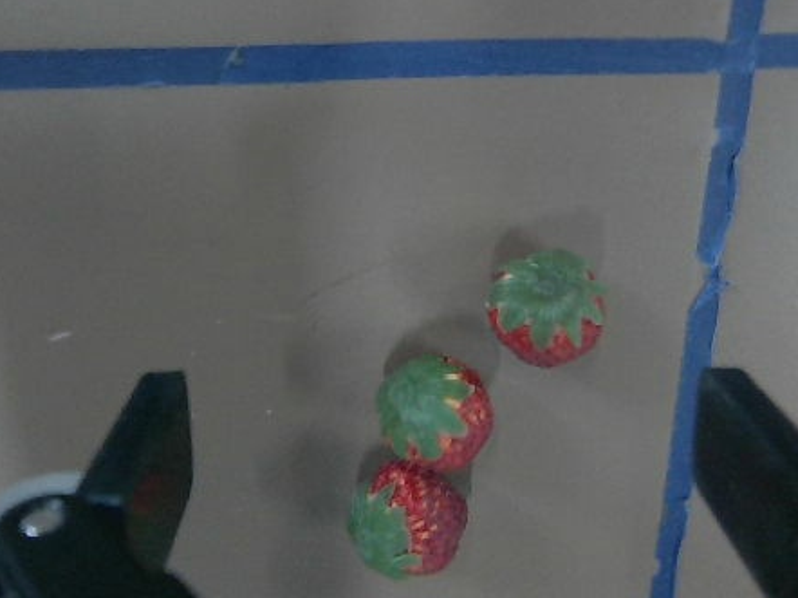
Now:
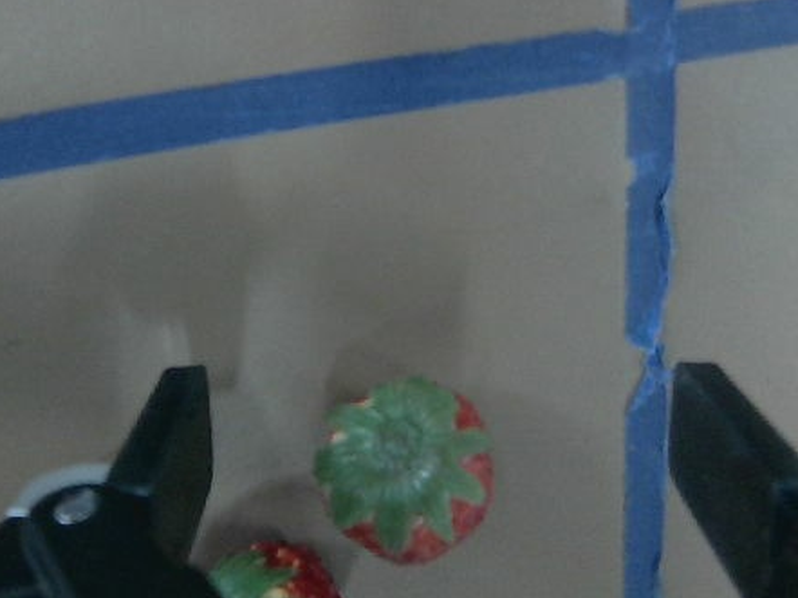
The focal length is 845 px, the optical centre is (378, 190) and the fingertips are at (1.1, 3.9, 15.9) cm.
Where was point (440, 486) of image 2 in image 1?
[577, 308]
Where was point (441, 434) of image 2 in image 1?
[579, 279]
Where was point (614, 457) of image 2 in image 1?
[677, 341]
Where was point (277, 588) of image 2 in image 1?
[452, 373]
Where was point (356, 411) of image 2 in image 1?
[519, 263]
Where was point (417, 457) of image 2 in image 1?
[563, 290]
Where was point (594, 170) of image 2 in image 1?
[690, 132]
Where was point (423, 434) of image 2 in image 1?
[567, 278]
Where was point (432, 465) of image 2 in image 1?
[573, 294]
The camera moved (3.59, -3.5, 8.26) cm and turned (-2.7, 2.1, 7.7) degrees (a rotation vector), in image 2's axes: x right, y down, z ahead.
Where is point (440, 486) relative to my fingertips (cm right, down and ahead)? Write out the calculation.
In image 1: (577, 308)
Lens distortion: small
With the camera's turn undone = (577, 308) rotated by (2.7, -2.1, -7.7) degrees = (555, 242)
Parallax in y = 242 - 486 = -244 px
Pixels from centre = 242 - 190 = 52 px
Depth = (focal length * move down - pixels from centre * move ahead) / parallax = (845 * (-3.5) - 52 * 8.26) / (-244) = (-2957.5 - 429.52) / (-244) = -3387.02 / (-244) = 13.9 cm
Right of the camera = (x - centre x) * depth / focal length = (440 - 378) * 13.9 / 845 = 1.0 cm
Down from the camera = (y - centre y) * depth / focal length = (486 - 190) * 13.9 / 845 = 4.9 cm
From the fingertips = (right, down, depth) - fingertips = (1.0, 4.9, 13.9) - (1.1, 3.9, 15.9) = (-0.1, 1.0, -2.0) cm
Between the fingers? yes
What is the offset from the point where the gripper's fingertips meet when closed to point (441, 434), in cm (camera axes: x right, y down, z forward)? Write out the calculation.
In image 1: (579, 279)
Lens distortion: small
With the camera's turn undone = (579, 279) rotated by (2.7, -2.1, -7.7) degrees = (553, 213)
Parallax in y = 213 - 434 = -221 px
Pixels from centre = 213 - 190 = 23 px
Depth = (focal length * move down - pixels from centre * move ahead) / parallax = (845 * (-3.5) - 23 * 8.26) / (-221) = (-2957.5 - 189.98) / (-221) = -3147.48 / (-221) = 14.2 cm
Right of the camera = (x - centre x) * depth / focal length = (441 - 378) * 14.2 / 845 = 1.1 cm
Down from the camera = (y - centre y) * depth / focal length = (434 - 190) * 14.2 / 845 = 4.1 cm
From the fingertips = (right, down, depth) - fingertips = (1.1, 4.1, 14.2) - (1.1, 3.9, 15.9) = (0.0, 0.2, -1.7) cm
Between the fingers? yes
